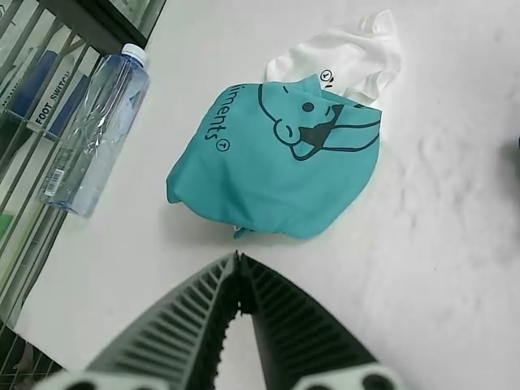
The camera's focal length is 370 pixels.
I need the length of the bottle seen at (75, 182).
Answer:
23.3 cm.
